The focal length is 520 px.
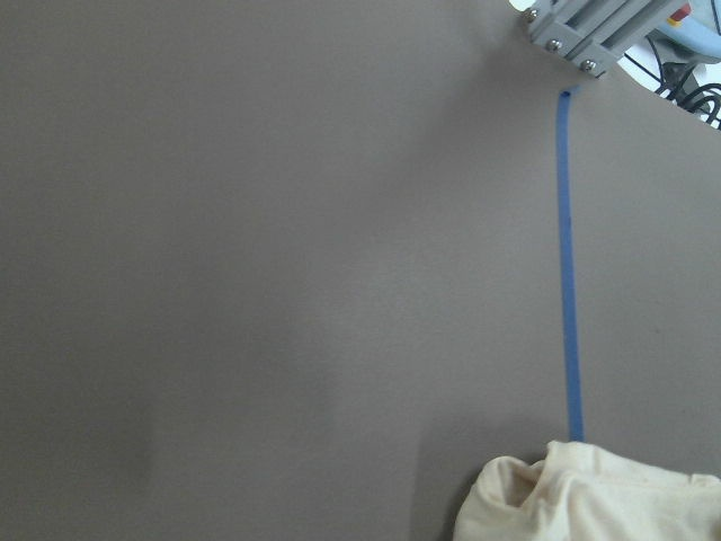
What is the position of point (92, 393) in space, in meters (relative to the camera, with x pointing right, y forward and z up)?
(-0.095, 0.185, -0.043)

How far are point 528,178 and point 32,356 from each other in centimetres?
27.3

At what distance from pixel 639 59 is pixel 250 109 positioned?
1.814ft

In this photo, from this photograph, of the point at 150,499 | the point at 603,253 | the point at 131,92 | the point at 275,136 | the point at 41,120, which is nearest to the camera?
the point at 150,499

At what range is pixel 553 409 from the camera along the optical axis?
27.2cm

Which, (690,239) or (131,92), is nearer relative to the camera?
(131,92)

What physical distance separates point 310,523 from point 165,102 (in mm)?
189

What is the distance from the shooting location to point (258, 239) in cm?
23.2

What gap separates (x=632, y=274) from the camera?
0.335 metres

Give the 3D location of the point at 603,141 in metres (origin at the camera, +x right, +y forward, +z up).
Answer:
(0.171, 0.369, 0.093)

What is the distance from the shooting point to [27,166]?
20.1 cm

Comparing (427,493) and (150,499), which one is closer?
(150,499)

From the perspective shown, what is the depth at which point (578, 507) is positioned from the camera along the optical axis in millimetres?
232

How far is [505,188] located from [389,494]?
18.4 cm

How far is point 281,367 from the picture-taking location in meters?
0.217

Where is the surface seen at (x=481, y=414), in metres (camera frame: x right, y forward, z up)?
(0.058, 0.252, -0.068)

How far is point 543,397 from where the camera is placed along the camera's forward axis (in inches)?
10.68

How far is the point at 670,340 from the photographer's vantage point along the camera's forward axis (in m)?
0.329

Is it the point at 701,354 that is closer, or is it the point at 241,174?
the point at 241,174

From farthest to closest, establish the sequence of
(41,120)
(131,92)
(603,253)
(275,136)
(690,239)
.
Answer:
(690,239), (603,253), (275,136), (131,92), (41,120)

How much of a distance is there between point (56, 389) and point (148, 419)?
3.2 cm

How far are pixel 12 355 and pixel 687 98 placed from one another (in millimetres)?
626

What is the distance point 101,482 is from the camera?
0.582ft
